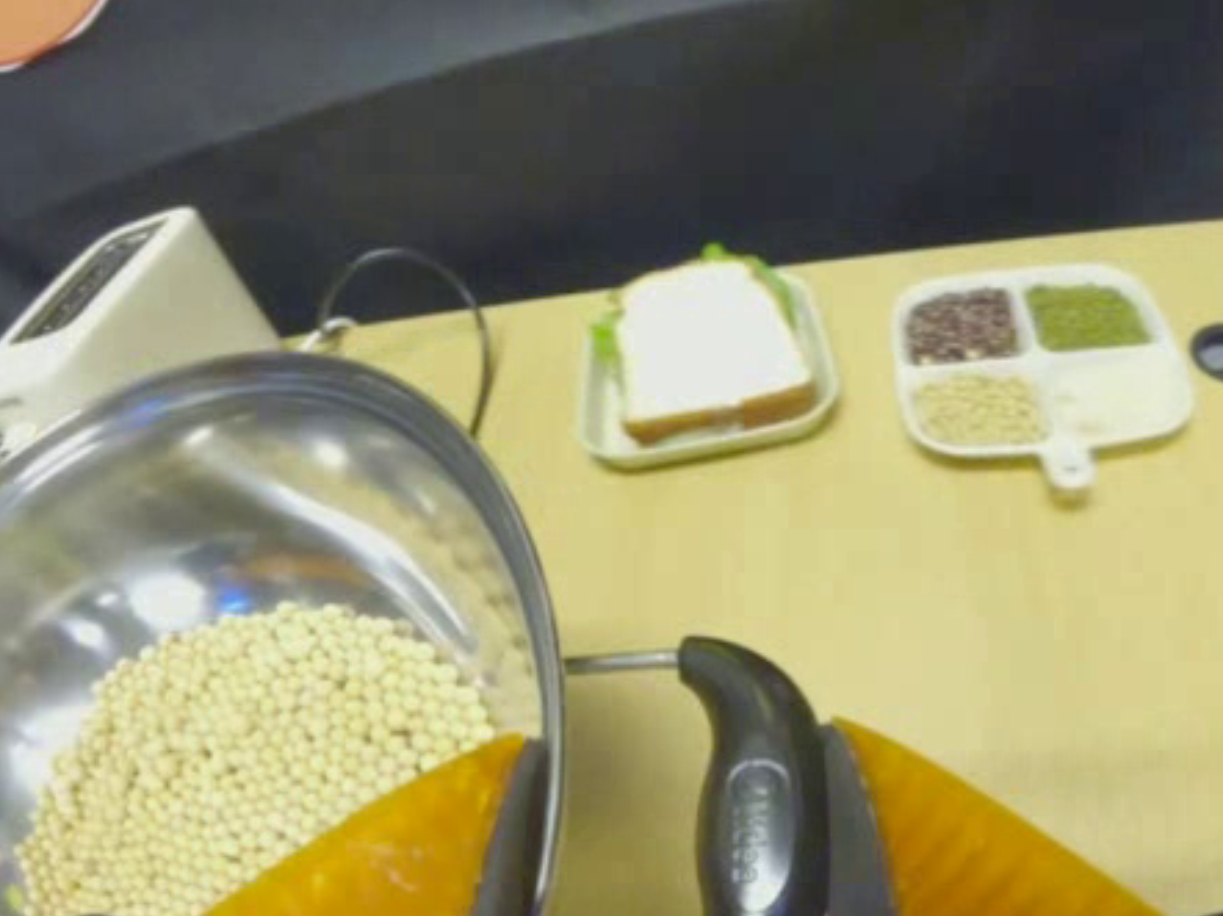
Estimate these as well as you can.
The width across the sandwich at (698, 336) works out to 4.3 in.
